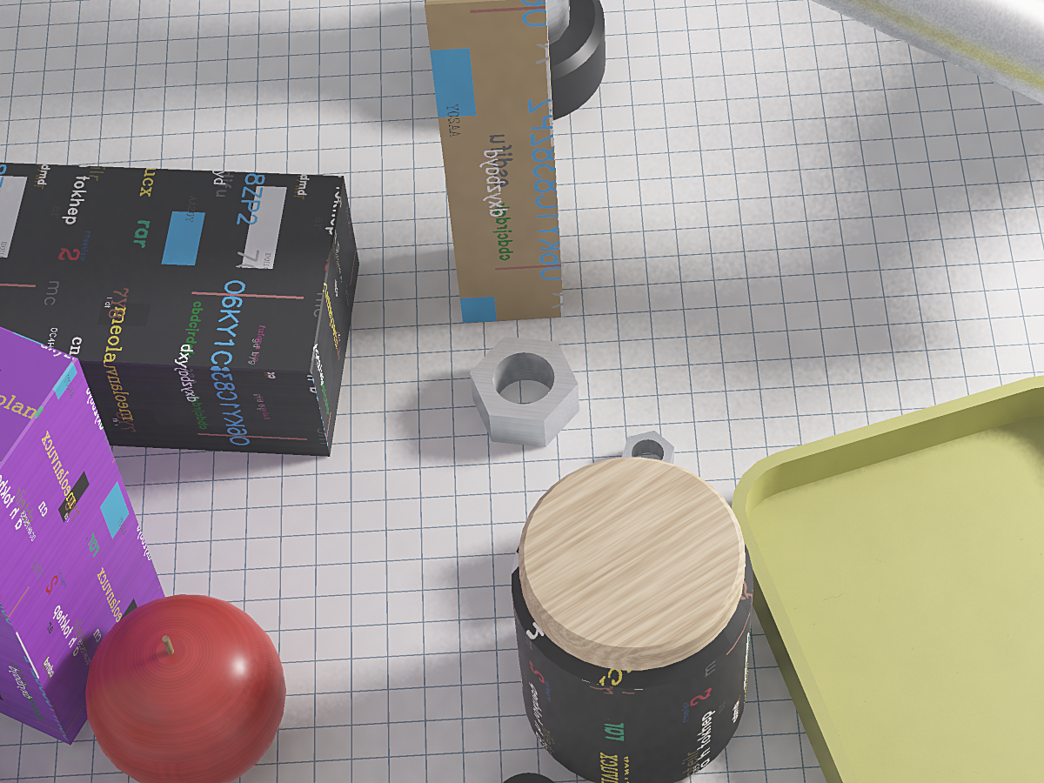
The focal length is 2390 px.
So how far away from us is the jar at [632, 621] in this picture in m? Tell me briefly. The jar at [632, 621] lies at roughly 0.801m from the camera.
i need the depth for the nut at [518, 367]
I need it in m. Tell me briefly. The nut at [518, 367] lies at roughly 0.980m from the camera.
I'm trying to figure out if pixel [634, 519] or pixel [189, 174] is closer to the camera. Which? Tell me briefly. Of pixel [634, 519] and pixel [189, 174], the camera is closer to pixel [634, 519].
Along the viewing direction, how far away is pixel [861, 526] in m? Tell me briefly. The estimated depth of pixel [861, 526] from the camera is 0.940m.
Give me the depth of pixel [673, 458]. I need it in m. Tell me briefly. In this image, the depth of pixel [673, 458] is roughly 0.961m.
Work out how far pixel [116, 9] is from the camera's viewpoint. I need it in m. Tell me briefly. Pixel [116, 9] appears at a camera distance of 1.112m.
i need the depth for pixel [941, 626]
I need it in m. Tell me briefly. The camera is separated from pixel [941, 626] by 0.914m.
